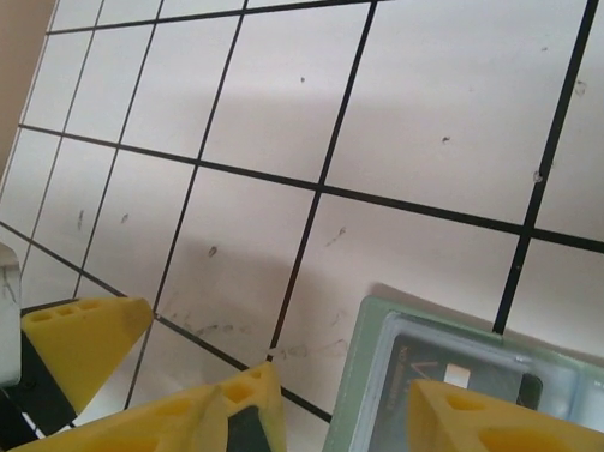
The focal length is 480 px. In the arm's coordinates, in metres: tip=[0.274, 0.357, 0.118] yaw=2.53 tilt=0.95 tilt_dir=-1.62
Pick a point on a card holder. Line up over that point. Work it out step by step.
Card holder: at (466, 361)
Spot straight below the gripper: (485, 389)
Offset right in the picture: about -0.006 m
Offset up in the picture: about 0.010 m
Picture right, in the arm's axes = (cos(yaw), sin(yaw)) = (cos(2.53), sin(2.53)) = (-0.819, 0.574)
Picture up, in the arm's axes = (-sin(yaw), cos(yaw)) = (-0.574, -0.819)
Move = offset right * picture right + offset up * picture up = -0.006 * (-0.819, 0.574) + 0.010 * (-0.574, -0.819) = (-0.001, -0.012) m
Target = tip + move = (0.274, 0.357) + (-0.001, -0.012) = (0.273, 0.345) m
Length of the move = sqrt((-0.001)^2 + (-0.012)^2) = 0.012 m
Lined up to begin with (within 0.02 m)? 0.012 < 0.02, so yes
